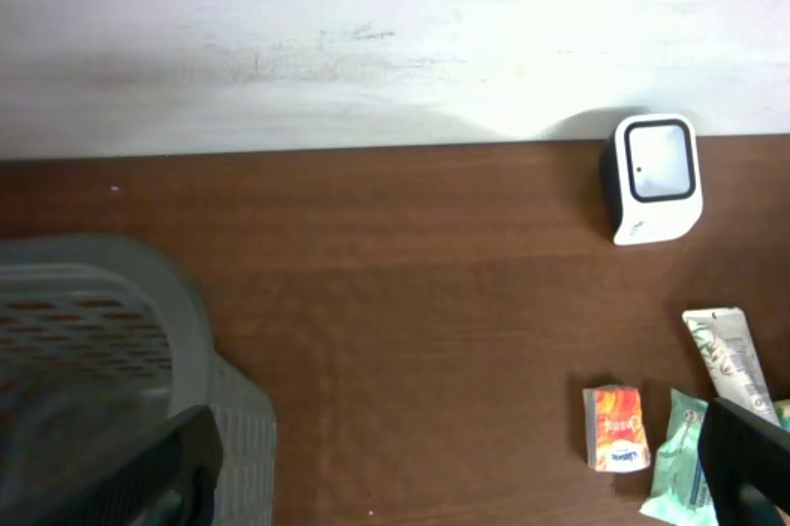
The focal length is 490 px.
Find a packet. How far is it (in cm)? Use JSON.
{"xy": [617, 443], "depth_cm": 46.0}
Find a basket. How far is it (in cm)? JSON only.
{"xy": [100, 360], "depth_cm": 38.3}
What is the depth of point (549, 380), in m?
0.505
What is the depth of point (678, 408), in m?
0.475
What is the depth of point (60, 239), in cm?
23.1
